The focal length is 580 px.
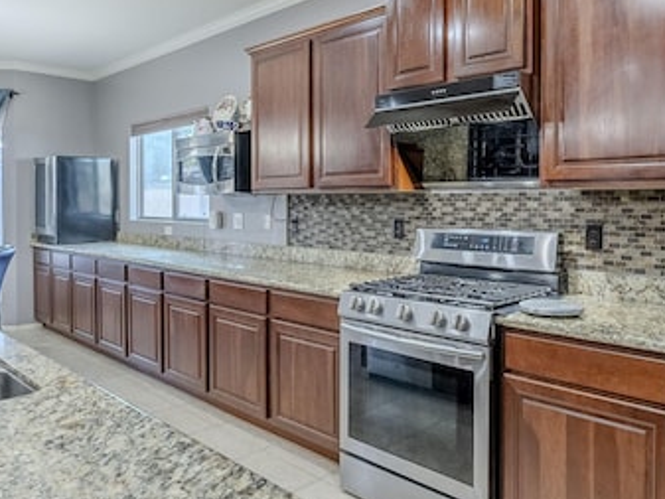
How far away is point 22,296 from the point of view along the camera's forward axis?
5.80 meters

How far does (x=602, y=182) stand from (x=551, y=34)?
1.99ft

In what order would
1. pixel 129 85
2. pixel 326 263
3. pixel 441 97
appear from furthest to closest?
pixel 129 85
pixel 326 263
pixel 441 97

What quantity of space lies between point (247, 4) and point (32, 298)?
3.64 meters

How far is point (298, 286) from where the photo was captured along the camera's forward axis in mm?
2856

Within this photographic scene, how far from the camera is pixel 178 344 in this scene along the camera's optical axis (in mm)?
3822

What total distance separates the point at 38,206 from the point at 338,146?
3.85 m

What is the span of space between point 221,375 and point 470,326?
185cm

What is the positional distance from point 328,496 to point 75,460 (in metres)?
1.86

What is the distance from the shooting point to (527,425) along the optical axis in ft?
6.63

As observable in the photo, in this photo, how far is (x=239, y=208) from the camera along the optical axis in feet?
14.0

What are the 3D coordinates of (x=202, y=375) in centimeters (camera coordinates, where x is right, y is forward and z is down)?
(-78, 363, 75)

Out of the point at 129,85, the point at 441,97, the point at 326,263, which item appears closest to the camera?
the point at 441,97

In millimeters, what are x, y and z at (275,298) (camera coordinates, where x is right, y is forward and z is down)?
(-288, 3052, 246)

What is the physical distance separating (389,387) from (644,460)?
3.16ft

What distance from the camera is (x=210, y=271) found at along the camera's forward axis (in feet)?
11.4

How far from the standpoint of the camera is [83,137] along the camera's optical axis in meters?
6.11

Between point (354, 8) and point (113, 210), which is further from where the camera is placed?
point (113, 210)

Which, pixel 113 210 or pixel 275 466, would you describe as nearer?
pixel 275 466

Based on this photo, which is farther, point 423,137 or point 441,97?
point 423,137

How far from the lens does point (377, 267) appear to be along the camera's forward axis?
3294mm

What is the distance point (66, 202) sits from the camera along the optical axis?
5.34 m

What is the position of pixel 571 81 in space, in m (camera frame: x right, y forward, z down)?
(0.90, 2.12, -0.63)
